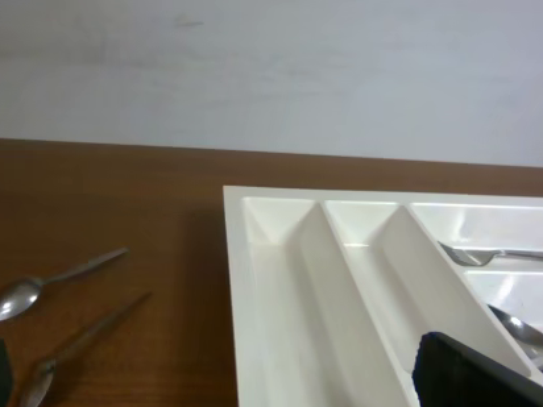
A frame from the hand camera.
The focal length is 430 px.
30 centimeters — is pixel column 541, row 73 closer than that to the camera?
No

